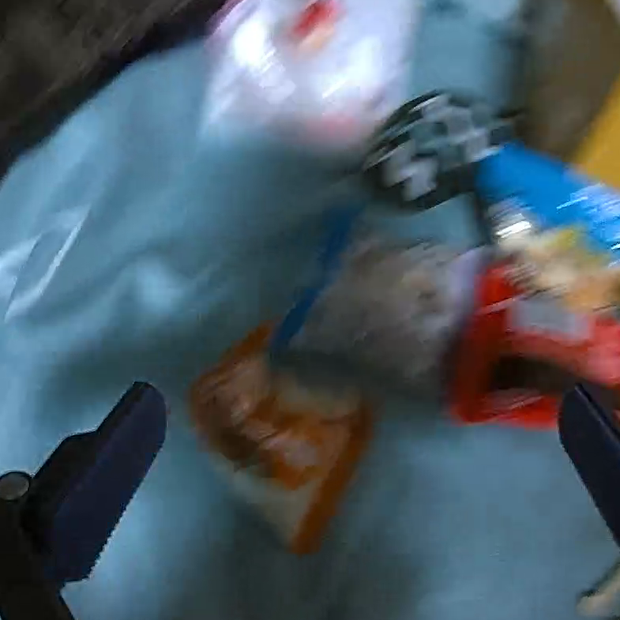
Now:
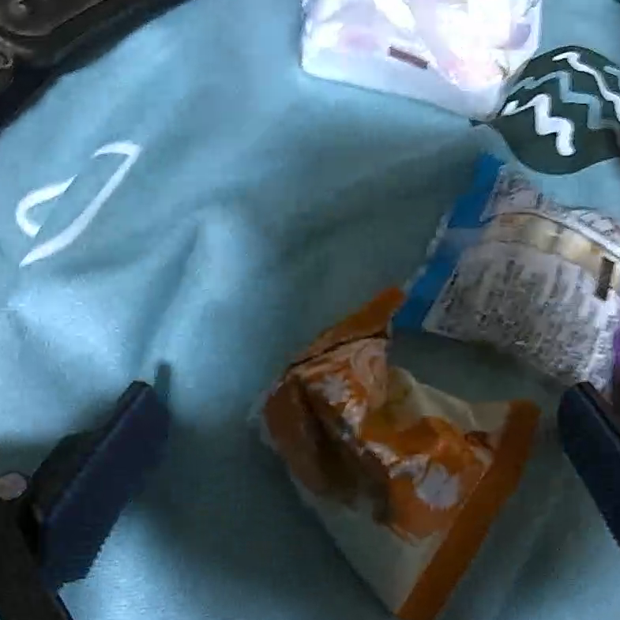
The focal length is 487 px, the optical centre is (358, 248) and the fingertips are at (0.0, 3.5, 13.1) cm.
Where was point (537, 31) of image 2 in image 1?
[407, 82]
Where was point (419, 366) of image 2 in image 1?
[291, 372]
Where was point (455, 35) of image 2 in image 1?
[328, 99]
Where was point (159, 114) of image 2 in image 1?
[95, 185]
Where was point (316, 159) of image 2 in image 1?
[221, 212]
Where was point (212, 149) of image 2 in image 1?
[141, 210]
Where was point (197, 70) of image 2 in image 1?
[122, 146]
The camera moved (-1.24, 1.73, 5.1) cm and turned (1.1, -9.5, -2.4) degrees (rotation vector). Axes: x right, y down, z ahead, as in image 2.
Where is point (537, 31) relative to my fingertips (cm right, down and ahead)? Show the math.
Match in image 1: (407, 82)
Lens distortion: too large to triangulate
Depth: about 19.3 cm
Right of the camera: about 8.0 cm
Down from the camera: about -9.7 cm
From the fingertips = (right, down, depth) - fingertips = (8.0, -9.7, 19.3) - (0.0, 3.5, 13.1) = (8.0, -13.2, 6.2) cm
If I closed now, would that point be between the fingertips? no
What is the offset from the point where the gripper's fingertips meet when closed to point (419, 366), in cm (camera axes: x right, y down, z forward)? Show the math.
Match in image 1: (291, 372)
Lens distortion: too large to triangulate
Depth: about 11.7 cm
Right of the camera = (x - centre x) * depth / focal length = (419 - 358) * 11.7 / 487 = 1.5 cm
Down from the camera = (y - centre y) * depth / focal length = (366 - 248) * 11.7 / 487 = 2.8 cm
From the fingertips = (right, down, depth) - fingertips = (1.5, 2.8, 11.7) - (0.0, 3.5, 13.1) = (1.5, -0.7, -1.4) cm
If I closed now, would that point be between the fingertips? yes
